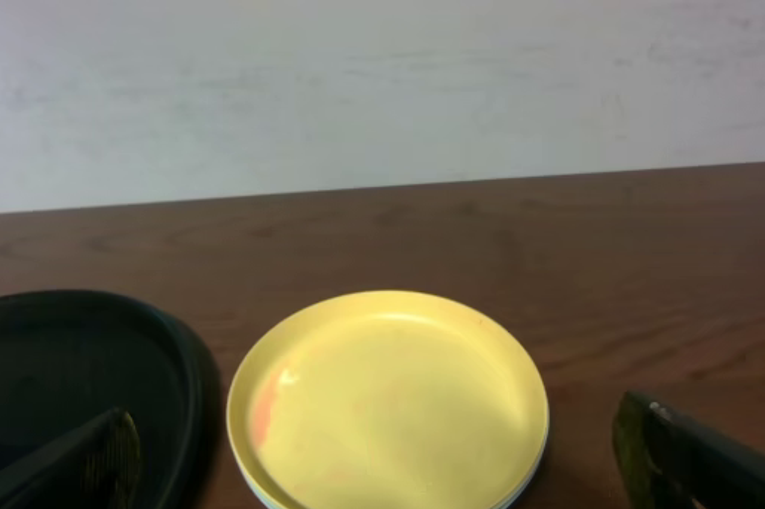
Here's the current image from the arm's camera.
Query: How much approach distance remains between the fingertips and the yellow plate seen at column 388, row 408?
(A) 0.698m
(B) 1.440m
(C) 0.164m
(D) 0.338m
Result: C
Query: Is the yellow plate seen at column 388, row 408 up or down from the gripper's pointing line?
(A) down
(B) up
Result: A
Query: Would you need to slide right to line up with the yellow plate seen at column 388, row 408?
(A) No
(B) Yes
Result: B
